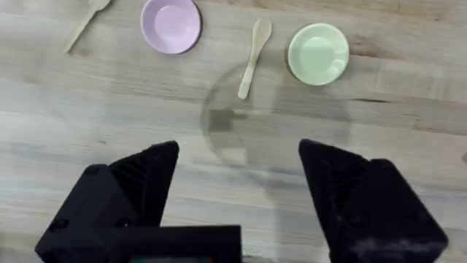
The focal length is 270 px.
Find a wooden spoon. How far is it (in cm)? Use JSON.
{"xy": [252, 55], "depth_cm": 36.1}
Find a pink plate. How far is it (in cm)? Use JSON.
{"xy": [171, 24], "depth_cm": 35.4}
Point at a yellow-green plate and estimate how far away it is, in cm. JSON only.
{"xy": [318, 52], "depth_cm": 35.4}
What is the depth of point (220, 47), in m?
0.362
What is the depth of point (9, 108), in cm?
39.0
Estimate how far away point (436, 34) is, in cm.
35.1
